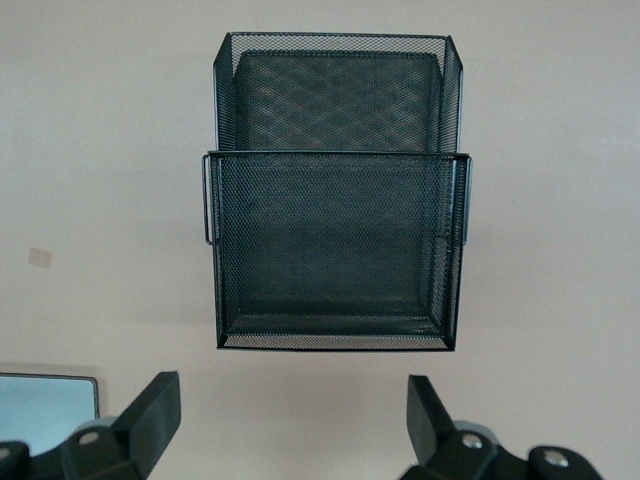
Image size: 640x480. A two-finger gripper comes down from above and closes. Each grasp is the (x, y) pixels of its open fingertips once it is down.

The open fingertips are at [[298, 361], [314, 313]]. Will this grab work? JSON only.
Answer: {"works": true}

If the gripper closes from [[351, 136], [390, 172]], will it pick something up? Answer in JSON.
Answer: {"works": false, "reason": "slips"}

